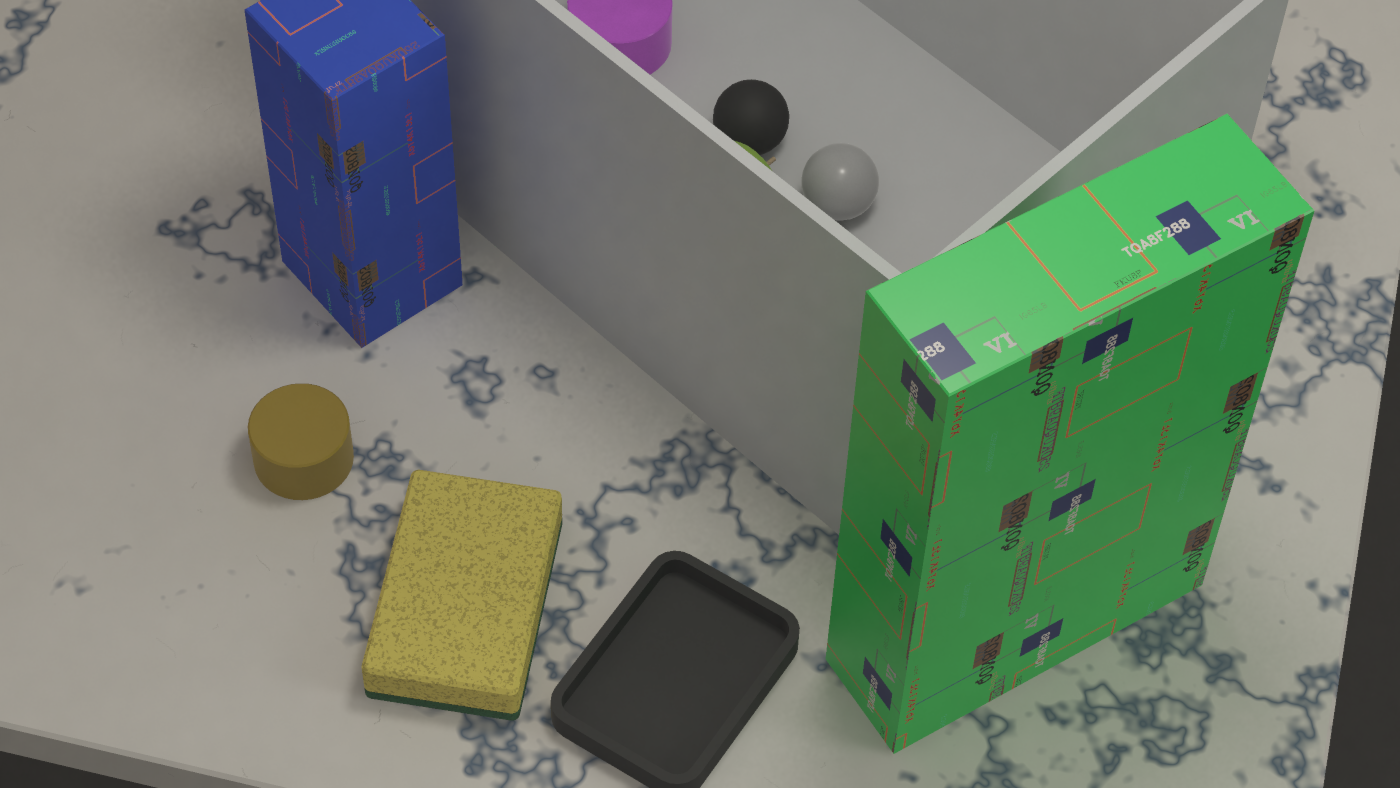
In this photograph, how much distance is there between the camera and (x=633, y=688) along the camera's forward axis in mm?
1454

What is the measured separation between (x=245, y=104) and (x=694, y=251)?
0.330m

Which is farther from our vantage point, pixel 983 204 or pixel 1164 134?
pixel 983 204

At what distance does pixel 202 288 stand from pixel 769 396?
1.019 feet

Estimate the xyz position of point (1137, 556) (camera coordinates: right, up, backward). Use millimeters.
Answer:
(200, -74, -1423)

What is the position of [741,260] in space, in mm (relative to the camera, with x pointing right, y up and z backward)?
(19, 60, -1410)

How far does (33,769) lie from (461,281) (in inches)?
28.67

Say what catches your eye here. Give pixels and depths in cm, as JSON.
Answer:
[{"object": "cylinder", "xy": [301, 441], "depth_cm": 149.4}, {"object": "sponge", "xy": [463, 595], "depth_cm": 145.3}]

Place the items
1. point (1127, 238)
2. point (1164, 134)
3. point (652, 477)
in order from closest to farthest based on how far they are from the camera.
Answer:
point (1127, 238) → point (1164, 134) → point (652, 477)

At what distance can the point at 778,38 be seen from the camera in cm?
168.0

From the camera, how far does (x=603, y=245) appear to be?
1506 millimetres

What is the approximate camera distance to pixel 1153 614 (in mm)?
1486

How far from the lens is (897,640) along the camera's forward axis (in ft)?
4.489

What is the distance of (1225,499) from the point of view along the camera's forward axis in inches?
56.28

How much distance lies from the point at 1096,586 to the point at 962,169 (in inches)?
11.66

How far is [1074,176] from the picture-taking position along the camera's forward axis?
1.374 m

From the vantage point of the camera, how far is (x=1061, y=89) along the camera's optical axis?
1605 mm

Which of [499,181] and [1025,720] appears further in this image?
[499,181]
